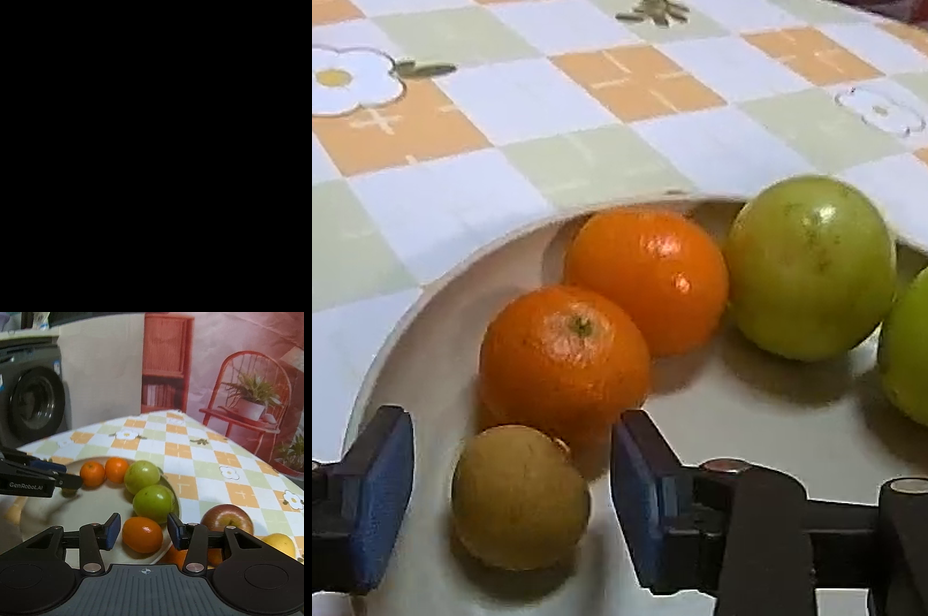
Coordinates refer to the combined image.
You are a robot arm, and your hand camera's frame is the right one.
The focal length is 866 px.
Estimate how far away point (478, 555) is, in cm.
15.9
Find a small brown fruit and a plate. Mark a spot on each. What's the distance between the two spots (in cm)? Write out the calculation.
Small brown fruit: pixel (521, 498), depth ≈ 15.5 cm
Plate: pixel (432, 369), depth ≈ 18.8 cm
Offset across the image ≈ 2.7 cm
Depth offset = 18.8 - 15.5 = 3.3 cm
Distance = √(offset across the image² + depth offset²) = √(2.7² + 3.3²) = 4.3 cm
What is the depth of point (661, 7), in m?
0.421
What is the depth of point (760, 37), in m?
0.407
